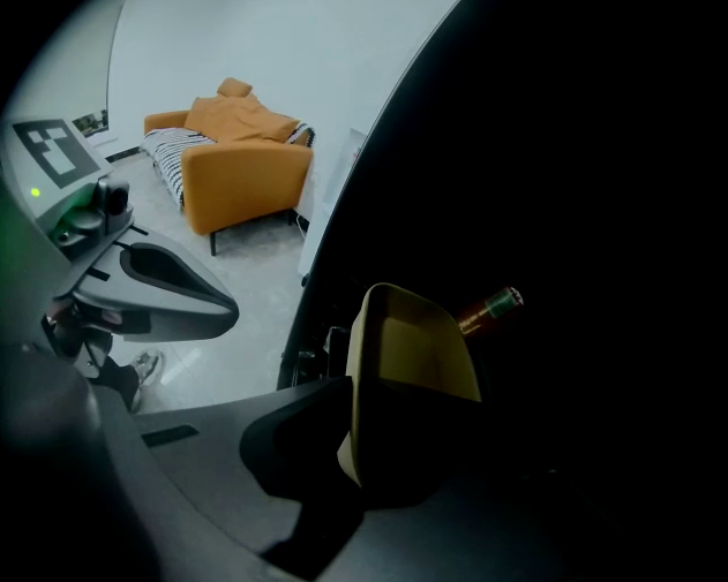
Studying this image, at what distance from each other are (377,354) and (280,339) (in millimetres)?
647

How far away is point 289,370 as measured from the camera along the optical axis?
1.765ft

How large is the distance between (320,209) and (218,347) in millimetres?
669

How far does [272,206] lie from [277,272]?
393 millimetres

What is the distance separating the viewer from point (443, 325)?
170mm

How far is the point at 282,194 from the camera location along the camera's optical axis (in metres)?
0.859

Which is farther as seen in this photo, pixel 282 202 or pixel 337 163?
pixel 282 202

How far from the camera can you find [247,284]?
0.740 m

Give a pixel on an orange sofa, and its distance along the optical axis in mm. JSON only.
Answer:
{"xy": [237, 155], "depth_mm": 494}

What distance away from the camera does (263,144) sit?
1.888 feet

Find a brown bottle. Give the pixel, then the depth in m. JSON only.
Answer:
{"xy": [489, 308], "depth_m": 0.197}

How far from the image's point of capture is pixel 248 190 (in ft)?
2.196

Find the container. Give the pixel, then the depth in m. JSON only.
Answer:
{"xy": [411, 361], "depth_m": 0.159}

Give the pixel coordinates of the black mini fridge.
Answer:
[571, 224]

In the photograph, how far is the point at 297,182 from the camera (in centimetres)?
88.3

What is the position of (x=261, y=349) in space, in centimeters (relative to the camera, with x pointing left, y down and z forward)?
(40.4, 23.3, 60.9)

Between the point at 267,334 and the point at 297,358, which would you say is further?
the point at 267,334

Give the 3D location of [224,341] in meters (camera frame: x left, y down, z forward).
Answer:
(0.542, 0.198, 0.556)

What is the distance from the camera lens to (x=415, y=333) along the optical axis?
17.5 centimetres

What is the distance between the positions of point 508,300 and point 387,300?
0.154 metres

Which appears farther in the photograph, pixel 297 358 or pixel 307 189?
pixel 307 189
